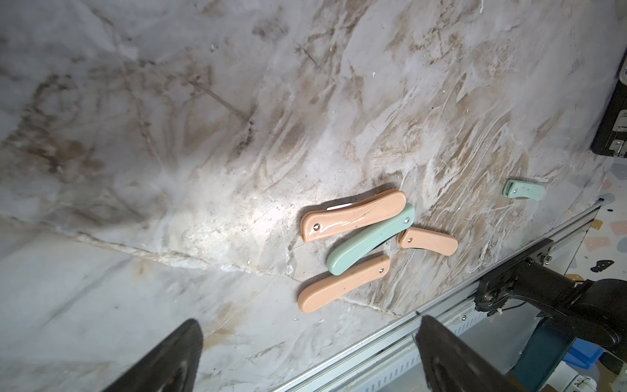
> Moving forward 5 cm along where it's aimed, does the hand stay short of the knife seen at <379, 232>?
A) Yes
B) No
A) Yes
> What side-to-side motion aligns the claw with the knife seen at <379, 232>?
A) 6.3 cm right
B) 6.3 cm left
A) 6.3 cm right
